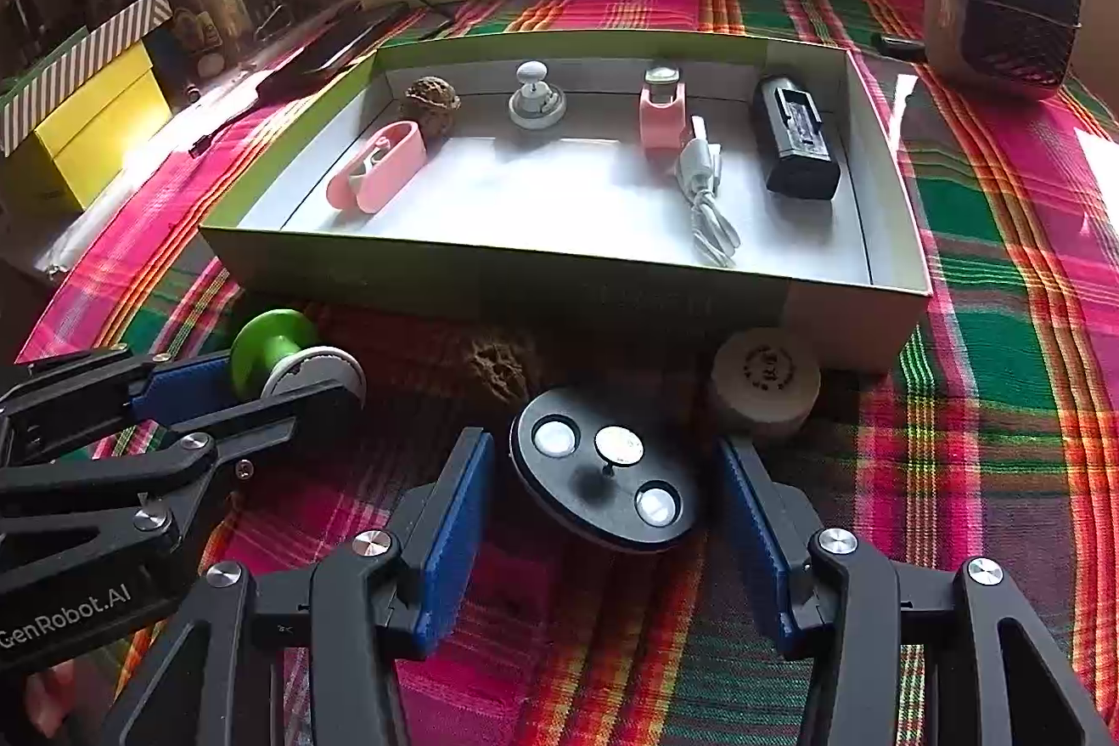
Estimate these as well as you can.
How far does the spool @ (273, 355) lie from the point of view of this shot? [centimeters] 12.7
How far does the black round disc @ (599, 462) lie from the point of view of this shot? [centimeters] 10.4
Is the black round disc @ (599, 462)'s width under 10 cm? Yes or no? yes
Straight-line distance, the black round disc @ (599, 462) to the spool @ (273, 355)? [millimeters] 97
